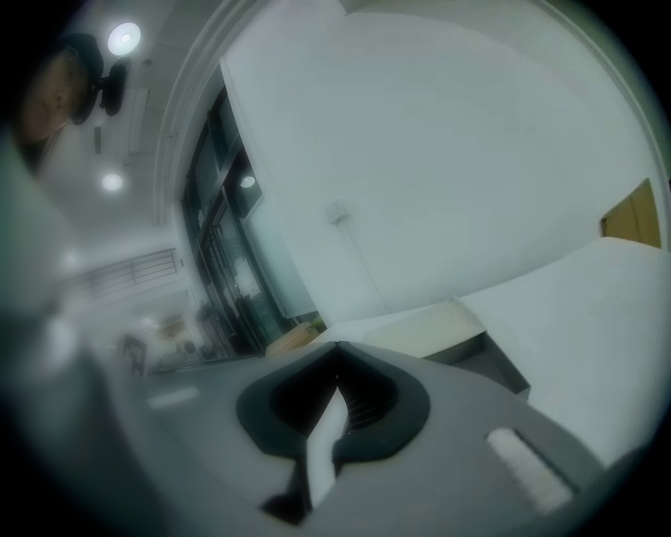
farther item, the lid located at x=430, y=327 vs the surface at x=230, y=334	the surface at x=230, y=334
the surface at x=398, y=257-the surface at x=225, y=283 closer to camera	the surface at x=398, y=257
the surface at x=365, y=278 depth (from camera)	70.9 cm
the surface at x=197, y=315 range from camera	215.5 cm
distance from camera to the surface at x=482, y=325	19.8 cm
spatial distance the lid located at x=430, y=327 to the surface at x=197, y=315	339.0 cm
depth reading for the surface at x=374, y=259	66.9 cm
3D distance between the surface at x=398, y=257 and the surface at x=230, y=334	317.2 cm
